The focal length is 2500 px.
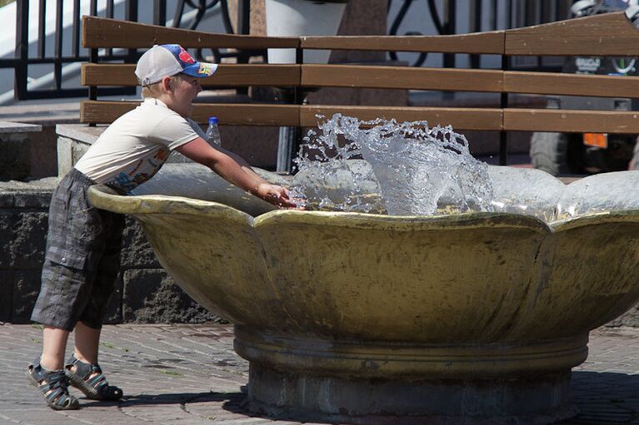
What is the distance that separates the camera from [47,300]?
9531 millimetres

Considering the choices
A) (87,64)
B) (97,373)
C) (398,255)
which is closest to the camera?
(398,255)

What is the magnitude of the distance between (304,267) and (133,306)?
534cm

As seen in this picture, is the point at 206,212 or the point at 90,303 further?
the point at 90,303

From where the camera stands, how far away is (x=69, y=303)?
952cm

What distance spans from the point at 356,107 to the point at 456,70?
653mm

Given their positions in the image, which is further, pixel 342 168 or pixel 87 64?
pixel 87 64

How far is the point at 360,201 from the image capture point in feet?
35.2

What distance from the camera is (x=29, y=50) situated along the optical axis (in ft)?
71.9

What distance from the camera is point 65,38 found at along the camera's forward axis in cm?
2222

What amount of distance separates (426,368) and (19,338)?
13.9 feet

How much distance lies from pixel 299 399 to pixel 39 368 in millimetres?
1026

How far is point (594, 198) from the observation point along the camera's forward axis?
1022cm

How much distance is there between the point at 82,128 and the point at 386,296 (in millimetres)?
6702

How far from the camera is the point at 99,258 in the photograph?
9687 millimetres

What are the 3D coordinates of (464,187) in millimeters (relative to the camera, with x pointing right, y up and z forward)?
(591, 102, 10195)

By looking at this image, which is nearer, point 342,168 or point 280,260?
point 280,260

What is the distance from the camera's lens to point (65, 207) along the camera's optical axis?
31.4 ft

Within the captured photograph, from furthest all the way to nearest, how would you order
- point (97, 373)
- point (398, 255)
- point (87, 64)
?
1. point (87, 64)
2. point (97, 373)
3. point (398, 255)

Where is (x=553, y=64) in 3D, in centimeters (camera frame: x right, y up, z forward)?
(307, 195, 3281)

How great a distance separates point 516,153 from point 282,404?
70.6ft

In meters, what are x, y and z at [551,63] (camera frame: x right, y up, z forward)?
(3.07, 1.97, 33.06)

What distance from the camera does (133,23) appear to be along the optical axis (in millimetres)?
14586
